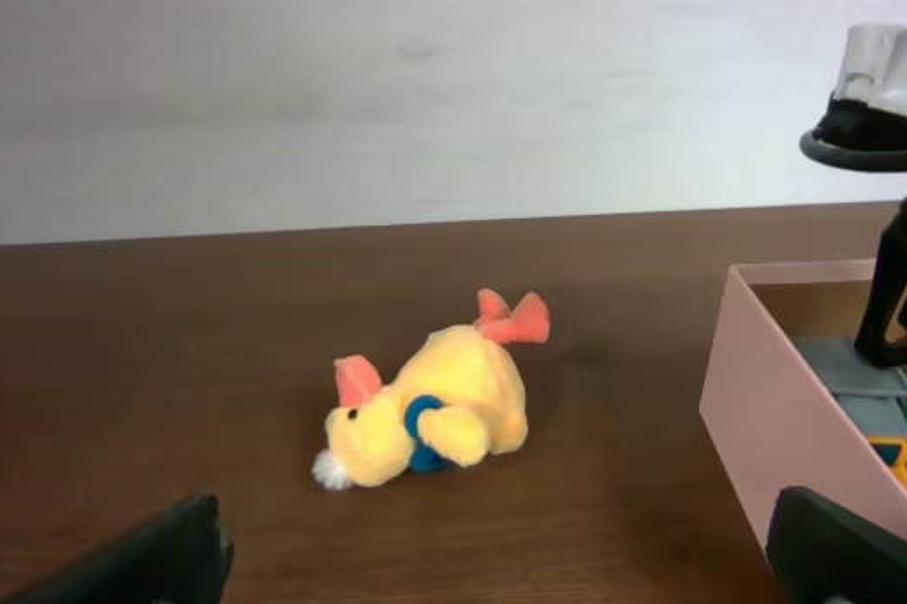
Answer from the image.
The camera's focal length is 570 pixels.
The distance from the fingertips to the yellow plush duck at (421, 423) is 207 mm.
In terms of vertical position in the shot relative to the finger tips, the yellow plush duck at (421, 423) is further up.
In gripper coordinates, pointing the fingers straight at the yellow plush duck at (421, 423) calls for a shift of 43 mm to the left and 107 mm down.
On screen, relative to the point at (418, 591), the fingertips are higher.
